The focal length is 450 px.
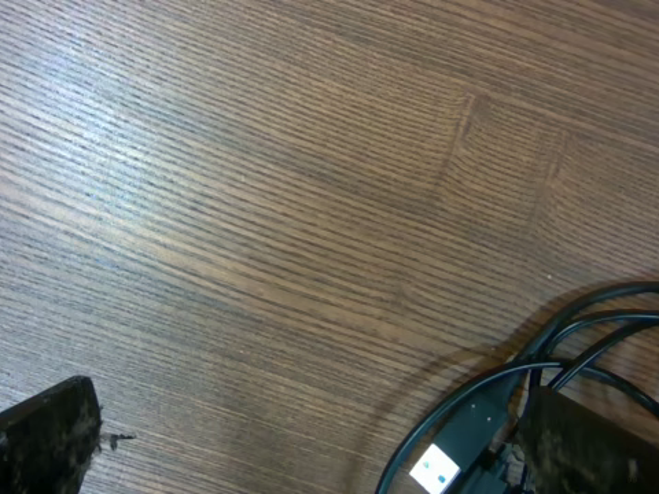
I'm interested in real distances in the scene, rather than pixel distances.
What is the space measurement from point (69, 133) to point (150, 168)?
0.099ft

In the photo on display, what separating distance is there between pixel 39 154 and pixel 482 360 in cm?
16.9

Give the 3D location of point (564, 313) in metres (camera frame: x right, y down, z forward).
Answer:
(0.083, 0.023, 0.158)

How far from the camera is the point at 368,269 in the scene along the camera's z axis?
0.156 meters

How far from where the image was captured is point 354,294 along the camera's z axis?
0.155 metres

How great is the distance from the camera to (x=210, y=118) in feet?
0.504

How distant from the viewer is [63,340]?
0.483ft

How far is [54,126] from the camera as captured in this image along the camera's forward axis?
149 millimetres

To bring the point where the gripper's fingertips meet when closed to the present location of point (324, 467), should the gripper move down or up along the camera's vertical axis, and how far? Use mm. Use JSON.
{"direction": "down", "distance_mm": 42}

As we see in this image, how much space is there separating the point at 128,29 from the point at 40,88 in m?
0.036

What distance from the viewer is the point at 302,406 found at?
15.2cm

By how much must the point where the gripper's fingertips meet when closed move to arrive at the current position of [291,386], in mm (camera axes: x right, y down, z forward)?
(-9, 14, 57)

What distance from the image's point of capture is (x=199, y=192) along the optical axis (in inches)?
6.00

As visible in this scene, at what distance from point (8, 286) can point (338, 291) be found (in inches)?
4.41

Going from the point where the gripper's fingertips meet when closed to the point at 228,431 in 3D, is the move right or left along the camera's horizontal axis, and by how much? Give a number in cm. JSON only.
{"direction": "left", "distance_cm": 3.1}

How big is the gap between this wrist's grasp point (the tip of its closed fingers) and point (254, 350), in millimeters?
61

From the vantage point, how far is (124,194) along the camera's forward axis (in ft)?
0.494

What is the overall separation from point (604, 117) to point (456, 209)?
0.215 ft

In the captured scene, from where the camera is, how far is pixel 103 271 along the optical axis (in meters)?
0.149

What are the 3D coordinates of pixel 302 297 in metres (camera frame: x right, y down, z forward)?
(-0.009, 0.017, 0.154)

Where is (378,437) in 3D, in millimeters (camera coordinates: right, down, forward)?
(17, 66, 154)

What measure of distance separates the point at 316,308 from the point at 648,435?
0.128 meters
